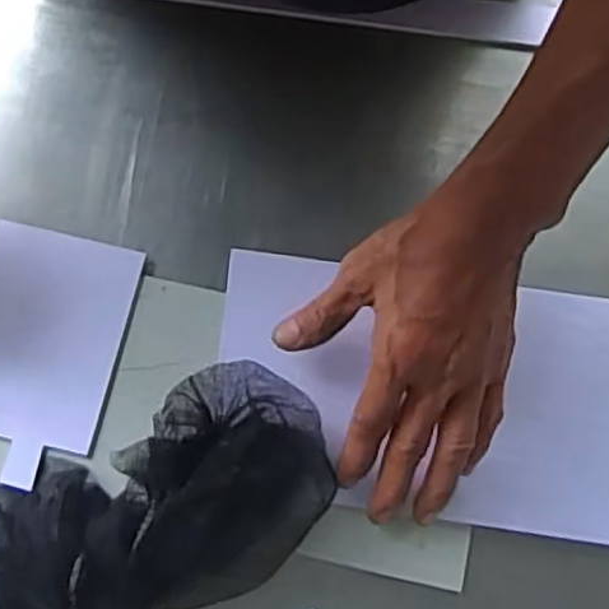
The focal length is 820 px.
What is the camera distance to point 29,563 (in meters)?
0.423

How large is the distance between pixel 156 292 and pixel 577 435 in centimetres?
25.8

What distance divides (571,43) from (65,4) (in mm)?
314

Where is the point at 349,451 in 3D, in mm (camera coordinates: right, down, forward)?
(23, 78, 440)

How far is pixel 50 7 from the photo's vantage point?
0.516 meters

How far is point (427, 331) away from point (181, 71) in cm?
23.7

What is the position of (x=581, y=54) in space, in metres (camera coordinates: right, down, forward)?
(0.123, -0.112, 0.381)

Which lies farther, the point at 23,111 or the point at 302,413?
the point at 23,111

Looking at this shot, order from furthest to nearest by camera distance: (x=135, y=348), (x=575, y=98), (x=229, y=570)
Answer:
(x=135, y=348), (x=229, y=570), (x=575, y=98)

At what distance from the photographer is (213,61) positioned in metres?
0.514

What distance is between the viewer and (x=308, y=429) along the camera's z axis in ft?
1.456

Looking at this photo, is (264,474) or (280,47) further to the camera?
(280,47)

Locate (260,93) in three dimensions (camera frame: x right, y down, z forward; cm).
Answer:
(-2.8, -13.2, 51.1)

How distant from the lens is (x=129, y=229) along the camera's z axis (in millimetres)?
494

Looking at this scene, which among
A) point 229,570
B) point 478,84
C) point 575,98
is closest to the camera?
point 575,98

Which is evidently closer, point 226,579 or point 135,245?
point 226,579

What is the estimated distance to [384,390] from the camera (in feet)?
1.378

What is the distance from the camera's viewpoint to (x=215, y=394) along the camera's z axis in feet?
1.460

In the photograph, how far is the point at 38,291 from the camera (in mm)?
479

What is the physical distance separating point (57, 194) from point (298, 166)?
0.151 meters

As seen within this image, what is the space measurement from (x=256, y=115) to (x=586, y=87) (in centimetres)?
20.2

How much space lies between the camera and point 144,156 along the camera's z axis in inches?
19.87

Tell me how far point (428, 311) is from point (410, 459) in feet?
0.270
